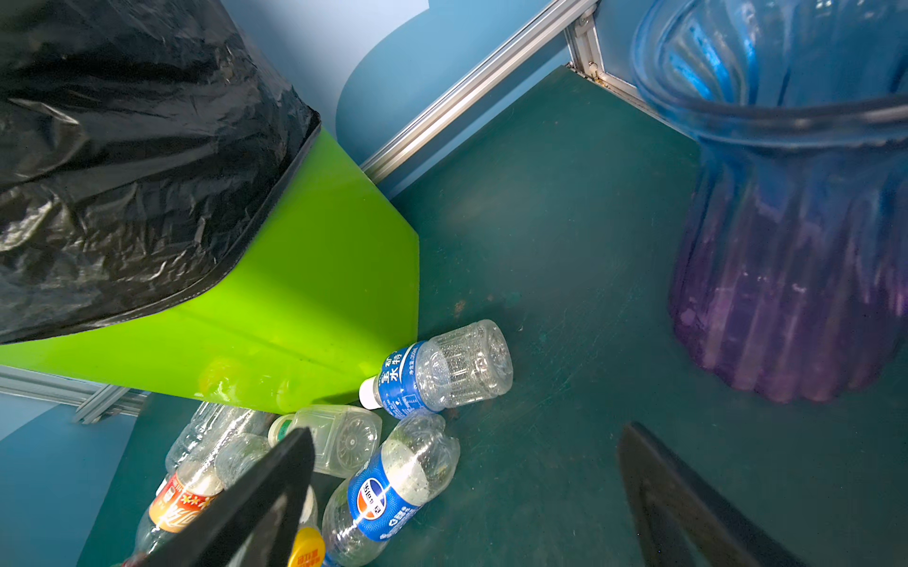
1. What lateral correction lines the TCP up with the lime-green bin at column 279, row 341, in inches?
Left: 5.8 in.
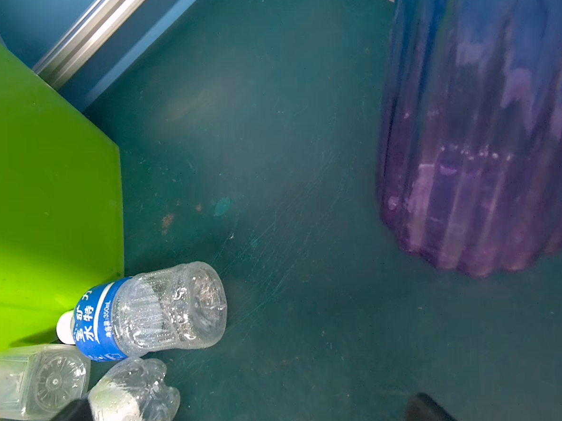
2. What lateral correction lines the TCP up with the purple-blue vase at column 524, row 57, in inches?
Right: 3.0 in.
